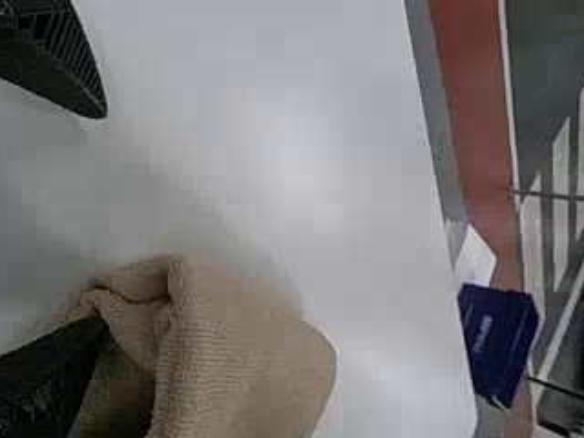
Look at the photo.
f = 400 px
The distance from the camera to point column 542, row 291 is 14.9 feet.
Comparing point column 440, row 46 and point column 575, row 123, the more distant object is point column 575, row 123.
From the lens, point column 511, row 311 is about 6.6 feet away.
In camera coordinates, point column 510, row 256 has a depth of 11.8 feet.
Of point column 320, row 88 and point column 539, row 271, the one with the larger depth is point column 539, row 271.
